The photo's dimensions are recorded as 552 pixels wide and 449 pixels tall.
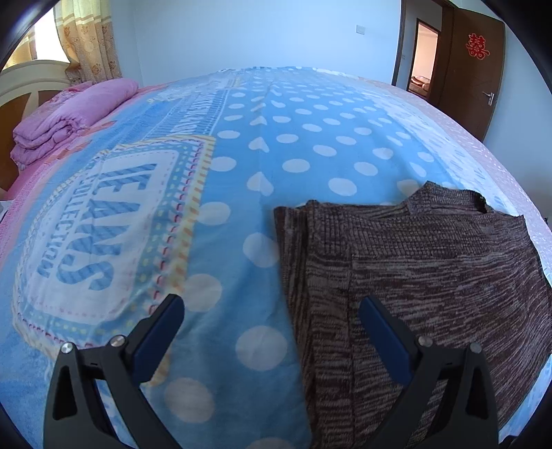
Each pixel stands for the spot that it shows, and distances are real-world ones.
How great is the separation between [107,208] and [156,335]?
0.183 m

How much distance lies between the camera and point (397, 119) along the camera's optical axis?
35.5cm

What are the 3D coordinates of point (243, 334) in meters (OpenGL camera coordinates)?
(-0.016, -0.058, -0.115)

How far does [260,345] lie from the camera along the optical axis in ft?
0.367

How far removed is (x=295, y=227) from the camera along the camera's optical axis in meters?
0.154

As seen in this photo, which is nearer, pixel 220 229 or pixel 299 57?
pixel 220 229

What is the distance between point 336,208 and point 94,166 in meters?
0.357

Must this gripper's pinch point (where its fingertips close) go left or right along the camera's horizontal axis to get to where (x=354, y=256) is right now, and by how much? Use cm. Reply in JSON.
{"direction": "right", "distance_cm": 5.9}

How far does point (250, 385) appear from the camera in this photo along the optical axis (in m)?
0.096

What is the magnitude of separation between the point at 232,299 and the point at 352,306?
2.98 inches

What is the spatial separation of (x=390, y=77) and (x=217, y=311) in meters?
2.417

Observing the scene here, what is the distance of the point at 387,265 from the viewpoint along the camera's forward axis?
0.444ft

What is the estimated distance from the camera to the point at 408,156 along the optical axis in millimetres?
248

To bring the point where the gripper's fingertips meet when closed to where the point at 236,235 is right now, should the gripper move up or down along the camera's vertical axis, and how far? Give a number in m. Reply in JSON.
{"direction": "up", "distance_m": 0.035}

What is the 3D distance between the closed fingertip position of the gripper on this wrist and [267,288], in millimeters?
5

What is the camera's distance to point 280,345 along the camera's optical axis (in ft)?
0.367

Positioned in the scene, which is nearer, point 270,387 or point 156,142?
point 270,387

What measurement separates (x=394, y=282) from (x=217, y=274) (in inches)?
4.86

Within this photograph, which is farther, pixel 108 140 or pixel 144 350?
pixel 108 140

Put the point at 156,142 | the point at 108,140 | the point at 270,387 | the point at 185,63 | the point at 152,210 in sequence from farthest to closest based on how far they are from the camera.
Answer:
the point at 185,63 → the point at 108,140 → the point at 156,142 → the point at 152,210 → the point at 270,387

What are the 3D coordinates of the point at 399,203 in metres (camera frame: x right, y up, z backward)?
(0.129, 0.032, -0.180)

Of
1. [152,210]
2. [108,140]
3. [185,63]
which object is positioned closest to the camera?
[152,210]

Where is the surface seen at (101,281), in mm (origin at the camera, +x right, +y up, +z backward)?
(-138, -37, -130)

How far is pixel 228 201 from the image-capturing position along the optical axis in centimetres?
18.3

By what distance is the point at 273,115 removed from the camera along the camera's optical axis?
32.0 cm

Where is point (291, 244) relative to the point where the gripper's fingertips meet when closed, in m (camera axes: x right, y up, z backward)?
(0.015, 0.029, -0.017)

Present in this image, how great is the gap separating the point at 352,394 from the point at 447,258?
0.456 feet
